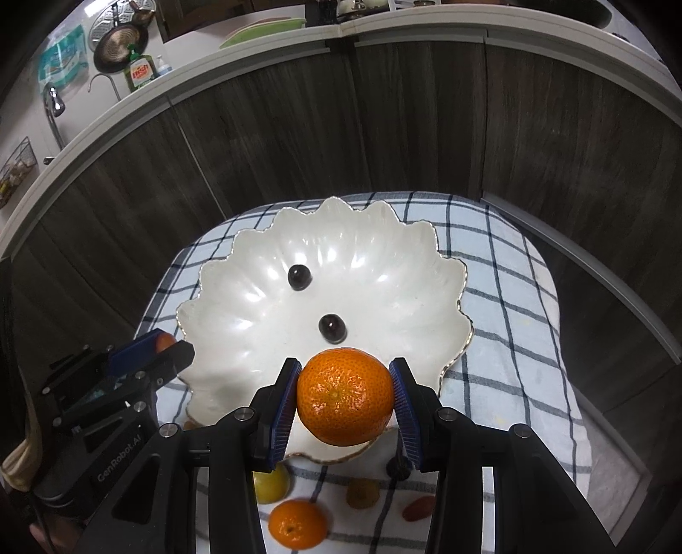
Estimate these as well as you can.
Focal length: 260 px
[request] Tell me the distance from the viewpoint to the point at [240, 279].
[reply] Its depth is about 30.5 cm.
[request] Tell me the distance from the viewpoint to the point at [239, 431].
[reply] Its depth is about 6.7 cm.
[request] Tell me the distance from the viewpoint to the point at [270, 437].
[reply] Its depth is about 6.9 cm.
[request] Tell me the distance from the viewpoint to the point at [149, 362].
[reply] Its depth is about 11.9 cm.
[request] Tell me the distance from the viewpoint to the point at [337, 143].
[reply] Its depth is about 63.7 cm.
